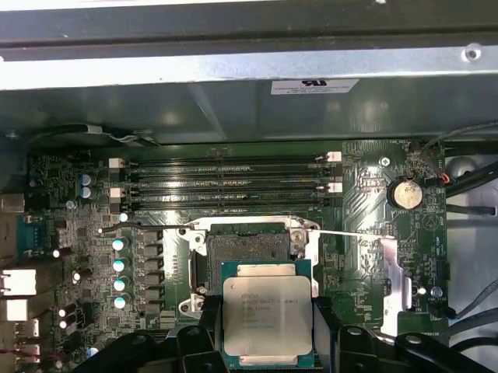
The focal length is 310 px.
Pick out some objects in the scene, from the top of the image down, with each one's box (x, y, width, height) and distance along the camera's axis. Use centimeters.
1. black cable: [421, 121, 77, 55]; 20.1 cm
2. green motherboard: [18, 139, 430, 231]; 22.0 cm
3. black cable: [446, 162, 52, 36]; 22.7 cm
4. cylindrical capacitor: [79, 174, 14, 12]; 21.9 cm
5. cylindrical capacitor: [79, 186, 16, 13]; 22.1 cm
6. black cable: [446, 204, 50, 11]; 23.5 cm
7. cylindrical capacitor: [111, 237, 18, 14]; 21.7 cm
8. cylindrical capacitor: [52, 247, 20, 11]; 22.0 cm
9. cylindrical capacitor: [113, 258, 16, 14]; 21.7 cm
10. cylindrical capacitor: [72, 268, 21, 13]; 22.1 cm
11. cylindrical capacitor: [114, 276, 17, 15]; 21.7 cm
12. cylindrical capacitor: [114, 293, 17, 16]; 21.7 cm
13. cylindrical capacitor: [58, 303, 19, 15]; 21.8 cm
14. black cable: [439, 308, 59, 36]; 18.2 cm
15. cylindrical capacitor: [59, 313, 18, 16]; 21.9 cm
16. black cable: [451, 337, 47, 15]; 22.5 cm

